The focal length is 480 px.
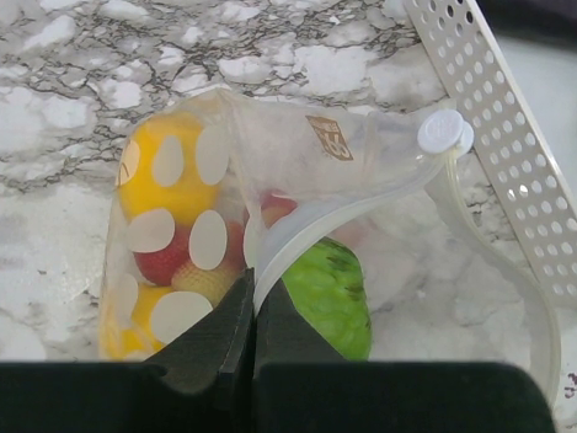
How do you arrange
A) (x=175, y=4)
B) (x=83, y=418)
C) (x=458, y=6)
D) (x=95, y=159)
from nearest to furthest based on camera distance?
1. (x=83, y=418)
2. (x=458, y=6)
3. (x=95, y=159)
4. (x=175, y=4)

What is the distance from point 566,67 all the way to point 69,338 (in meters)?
0.435

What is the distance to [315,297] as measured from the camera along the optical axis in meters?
0.204

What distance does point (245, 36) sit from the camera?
0.372 meters

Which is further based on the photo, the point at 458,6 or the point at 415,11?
the point at 415,11

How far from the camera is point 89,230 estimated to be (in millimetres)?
336

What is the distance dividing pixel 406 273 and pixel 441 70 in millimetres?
159

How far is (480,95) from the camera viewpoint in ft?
1.116

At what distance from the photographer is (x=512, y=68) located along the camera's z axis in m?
0.389

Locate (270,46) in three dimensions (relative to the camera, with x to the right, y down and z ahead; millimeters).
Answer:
(-14, -132, 373)

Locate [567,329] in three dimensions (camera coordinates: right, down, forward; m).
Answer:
(0.212, 0.085, 0.364)

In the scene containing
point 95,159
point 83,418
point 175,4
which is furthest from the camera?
point 175,4

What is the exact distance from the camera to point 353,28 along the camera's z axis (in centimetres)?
38.3

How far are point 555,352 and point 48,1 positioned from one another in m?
0.463

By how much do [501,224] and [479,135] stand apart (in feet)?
0.231

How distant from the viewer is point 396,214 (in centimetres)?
36.3

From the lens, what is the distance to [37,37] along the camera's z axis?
0.354 m

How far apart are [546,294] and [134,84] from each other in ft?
1.141

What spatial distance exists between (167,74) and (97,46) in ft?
0.185

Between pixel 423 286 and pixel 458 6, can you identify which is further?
pixel 423 286

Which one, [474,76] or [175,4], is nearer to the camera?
[474,76]

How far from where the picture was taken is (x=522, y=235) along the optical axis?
358 mm

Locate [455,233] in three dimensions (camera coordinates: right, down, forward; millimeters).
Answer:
(127, 13, 366)
